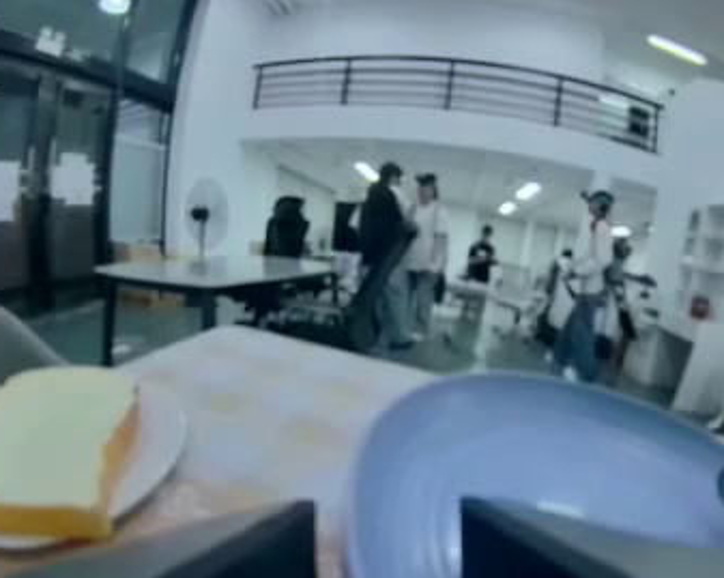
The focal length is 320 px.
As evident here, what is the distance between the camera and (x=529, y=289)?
3.357 meters

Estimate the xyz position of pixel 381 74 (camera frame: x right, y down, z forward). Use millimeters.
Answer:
(236, -3109, 4346)

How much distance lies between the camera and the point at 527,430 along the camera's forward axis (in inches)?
5.34

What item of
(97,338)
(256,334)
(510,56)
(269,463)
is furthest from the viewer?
(510,56)

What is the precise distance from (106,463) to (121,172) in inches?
180.80

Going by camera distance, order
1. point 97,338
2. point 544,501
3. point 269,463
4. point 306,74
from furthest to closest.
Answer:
1. point 306,74
2. point 97,338
3. point 269,463
4. point 544,501

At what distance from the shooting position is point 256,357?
0.309m

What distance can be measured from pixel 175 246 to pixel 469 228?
5.884 m

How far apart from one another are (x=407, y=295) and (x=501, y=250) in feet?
18.447

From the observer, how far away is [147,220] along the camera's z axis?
3918 millimetres

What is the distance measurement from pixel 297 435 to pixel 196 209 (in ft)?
12.744

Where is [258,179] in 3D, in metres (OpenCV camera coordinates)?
(-1.772, -1.916, 5.487)

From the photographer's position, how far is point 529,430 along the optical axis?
5.34 inches

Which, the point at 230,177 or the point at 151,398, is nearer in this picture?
the point at 151,398

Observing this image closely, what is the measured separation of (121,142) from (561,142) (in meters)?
5.396

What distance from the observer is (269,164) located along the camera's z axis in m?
5.678

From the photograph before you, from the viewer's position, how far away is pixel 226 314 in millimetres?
3453

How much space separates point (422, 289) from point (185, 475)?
2.785m

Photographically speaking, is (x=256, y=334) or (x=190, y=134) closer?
(x=256, y=334)

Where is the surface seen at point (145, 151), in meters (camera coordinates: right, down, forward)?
(-2.760, -1.833, 3.709)

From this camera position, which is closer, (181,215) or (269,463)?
(269,463)

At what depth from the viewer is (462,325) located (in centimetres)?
392.2

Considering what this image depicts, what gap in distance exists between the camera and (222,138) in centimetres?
452.6
